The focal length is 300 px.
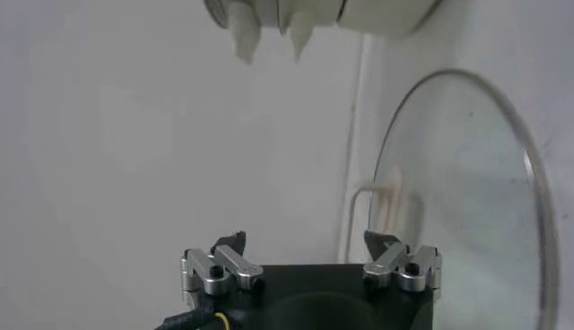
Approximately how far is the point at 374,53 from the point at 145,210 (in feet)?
1.82

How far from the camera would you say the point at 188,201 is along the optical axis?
0.64 m

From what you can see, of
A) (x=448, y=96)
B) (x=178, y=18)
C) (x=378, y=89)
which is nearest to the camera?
(x=448, y=96)

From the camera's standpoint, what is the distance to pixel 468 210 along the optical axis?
0.702 ft

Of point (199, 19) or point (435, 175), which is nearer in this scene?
point (435, 175)

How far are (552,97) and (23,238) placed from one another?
89.6 centimetres

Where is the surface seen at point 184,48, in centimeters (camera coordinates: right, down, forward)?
(-20.9, -24.6, 59.9)

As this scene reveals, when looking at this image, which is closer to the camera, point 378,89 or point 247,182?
point 378,89

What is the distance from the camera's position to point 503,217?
0.18 metres

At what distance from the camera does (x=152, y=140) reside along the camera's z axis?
62.3 cm

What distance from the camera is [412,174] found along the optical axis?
30.8cm

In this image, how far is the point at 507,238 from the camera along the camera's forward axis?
17.7 cm

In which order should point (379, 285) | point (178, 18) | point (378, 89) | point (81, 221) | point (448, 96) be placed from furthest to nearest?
point (81, 221) → point (178, 18) → point (378, 89) → point (448, 96) → point (379, 285)

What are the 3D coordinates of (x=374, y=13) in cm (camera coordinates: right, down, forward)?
(8.1, -14.5, 27.1)

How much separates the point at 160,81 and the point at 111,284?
1.527ft

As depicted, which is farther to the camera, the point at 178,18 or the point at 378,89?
the point at 178,18

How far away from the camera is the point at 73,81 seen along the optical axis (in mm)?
610

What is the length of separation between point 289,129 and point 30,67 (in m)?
0.55

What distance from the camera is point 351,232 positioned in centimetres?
54.4

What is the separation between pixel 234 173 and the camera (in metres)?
0.64

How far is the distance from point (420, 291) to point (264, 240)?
0.53m

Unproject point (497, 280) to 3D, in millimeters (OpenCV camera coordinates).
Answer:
(131, 68, 182)

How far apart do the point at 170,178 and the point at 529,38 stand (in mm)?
614
